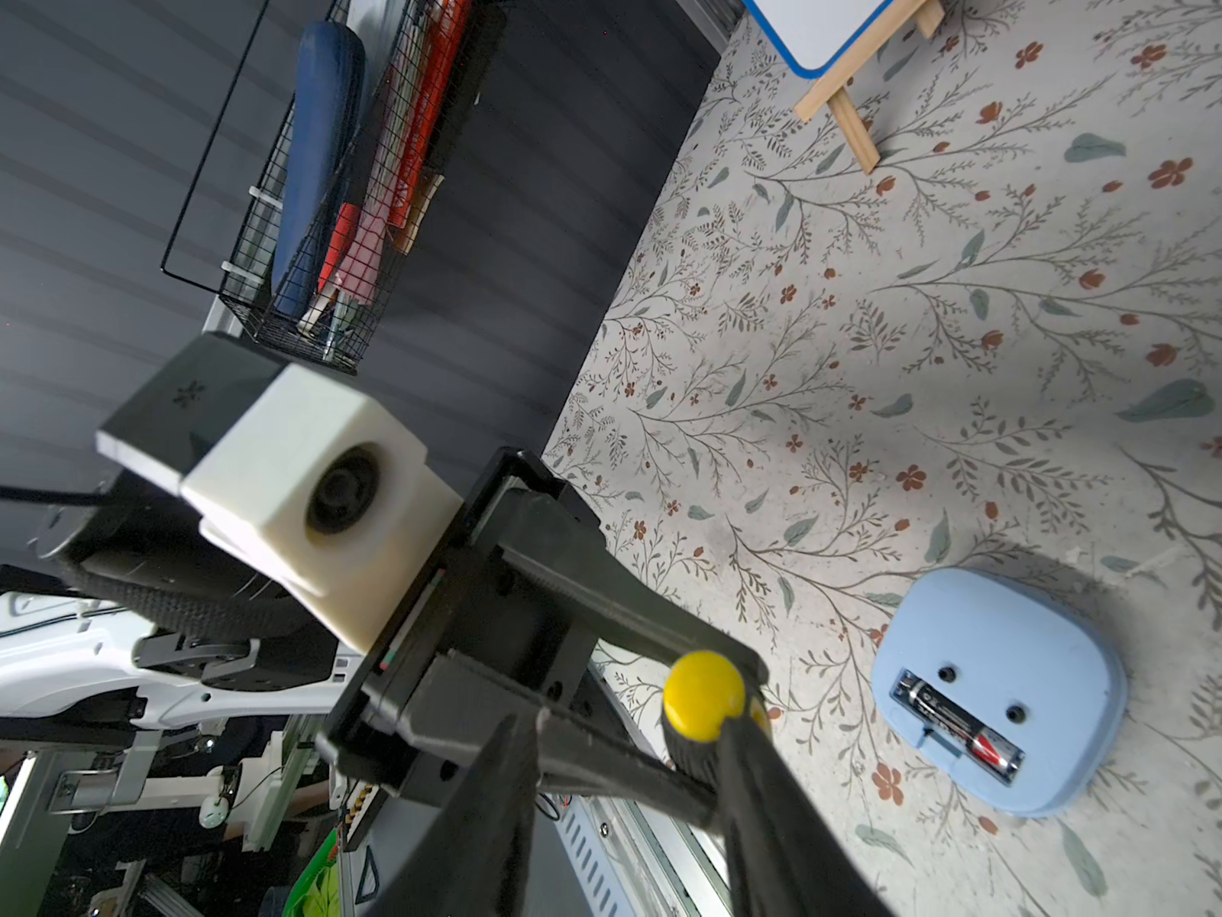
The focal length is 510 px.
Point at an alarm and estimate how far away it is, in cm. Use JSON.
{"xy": [1031, 636], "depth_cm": 23.7}
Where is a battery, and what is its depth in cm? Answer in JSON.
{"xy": [959, 727], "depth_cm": 24.9}
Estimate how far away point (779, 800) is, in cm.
7.1
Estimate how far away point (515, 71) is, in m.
0.612
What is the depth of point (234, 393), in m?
0.108
